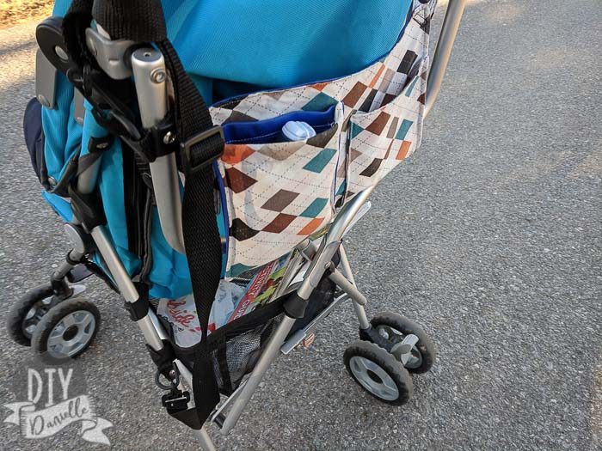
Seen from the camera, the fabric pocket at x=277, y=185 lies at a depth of 73.3 centimeters.
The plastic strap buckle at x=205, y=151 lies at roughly 64.1 centimeters from the camera.
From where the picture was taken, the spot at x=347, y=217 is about 91.3 centimeters away.
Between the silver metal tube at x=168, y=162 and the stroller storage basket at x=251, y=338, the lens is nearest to the silver metal tube.
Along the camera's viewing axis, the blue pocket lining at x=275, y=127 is 72.1 centimeters out.
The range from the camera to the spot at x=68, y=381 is 129.3 centimeters.
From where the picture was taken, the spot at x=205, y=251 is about 72.1 centimeters away.
